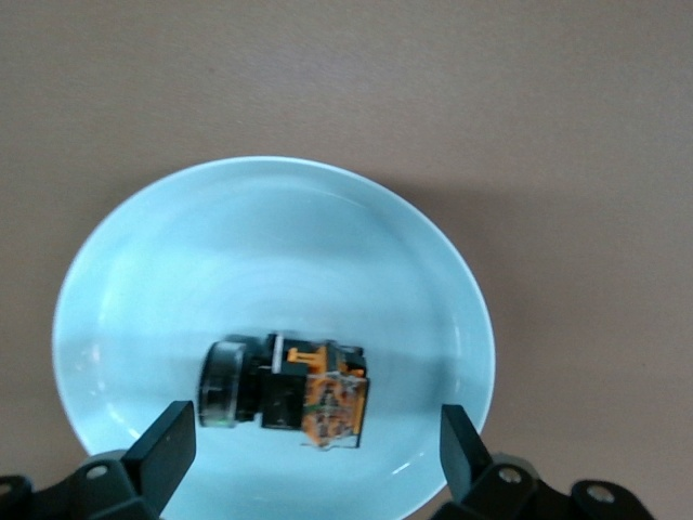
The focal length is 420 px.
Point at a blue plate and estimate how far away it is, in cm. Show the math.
Pixel: (256, 246)
Opposite edges: (53, 338), (492, 338)
Apparent size = 492 - 53 = 439 px
Real size ~ 17.8 cm
Distance from the camera = focal length * real size / apparent size = 420 * 17.8 / 439 = 17.0 cm
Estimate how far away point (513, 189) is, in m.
0.173
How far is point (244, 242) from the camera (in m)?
0.177
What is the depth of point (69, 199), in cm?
17.2
